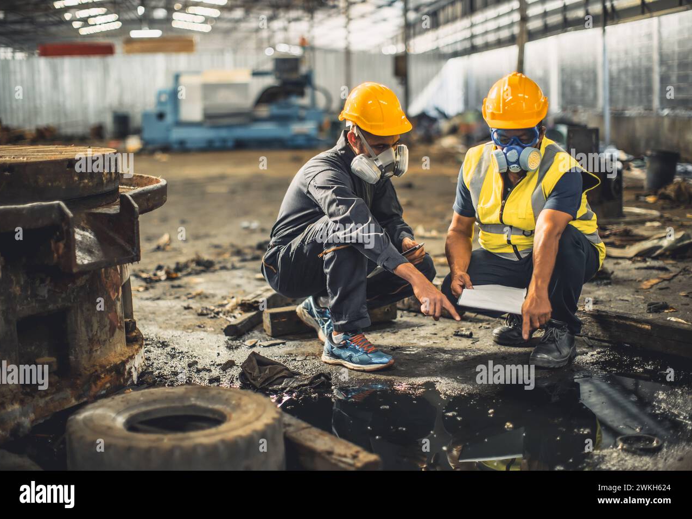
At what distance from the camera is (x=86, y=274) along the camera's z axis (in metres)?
2.82

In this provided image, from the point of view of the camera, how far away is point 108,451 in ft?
7.01

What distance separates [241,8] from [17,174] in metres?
26.6

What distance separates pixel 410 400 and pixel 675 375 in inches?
48.5

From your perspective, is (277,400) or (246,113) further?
(246,113)

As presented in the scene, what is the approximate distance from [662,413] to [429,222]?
4827mm

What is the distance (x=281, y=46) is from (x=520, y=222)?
108 feet

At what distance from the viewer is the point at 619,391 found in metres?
3.09

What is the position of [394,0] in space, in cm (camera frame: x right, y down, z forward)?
(169, -897, 2483)

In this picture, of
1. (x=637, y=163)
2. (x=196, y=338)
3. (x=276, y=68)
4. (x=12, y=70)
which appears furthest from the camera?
(x=12, y=70)

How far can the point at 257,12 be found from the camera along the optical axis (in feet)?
93.1

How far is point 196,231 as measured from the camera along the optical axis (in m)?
7.46

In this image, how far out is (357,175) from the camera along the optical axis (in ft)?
11.4

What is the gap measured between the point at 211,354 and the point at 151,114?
1485cm

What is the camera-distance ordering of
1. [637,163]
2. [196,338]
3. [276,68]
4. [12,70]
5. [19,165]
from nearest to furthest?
1. [19,165]
2. [196,338]
3. [637,163]
4. [276,68]
5. [12,70]

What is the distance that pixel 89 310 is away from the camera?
9.61 ft

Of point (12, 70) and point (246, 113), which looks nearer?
point (246, 113)

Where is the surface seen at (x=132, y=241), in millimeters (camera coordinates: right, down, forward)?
(-844, -72, 2831)

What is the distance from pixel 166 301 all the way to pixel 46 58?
69.6 ft

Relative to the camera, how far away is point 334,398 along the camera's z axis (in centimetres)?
312

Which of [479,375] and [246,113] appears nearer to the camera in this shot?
[479,375]

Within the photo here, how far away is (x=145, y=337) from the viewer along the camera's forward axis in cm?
397
